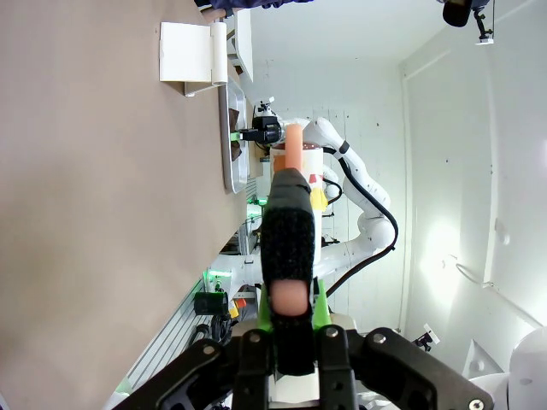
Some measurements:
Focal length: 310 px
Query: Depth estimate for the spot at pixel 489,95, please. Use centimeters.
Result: 196.0 cm
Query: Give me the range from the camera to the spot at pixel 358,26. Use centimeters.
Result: 258.7 cm
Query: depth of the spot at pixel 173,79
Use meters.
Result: 0.417 m
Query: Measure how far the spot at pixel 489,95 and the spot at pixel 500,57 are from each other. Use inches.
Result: 13.8 in
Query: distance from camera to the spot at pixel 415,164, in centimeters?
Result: 351.3 cm
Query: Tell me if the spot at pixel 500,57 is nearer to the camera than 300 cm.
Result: Yes
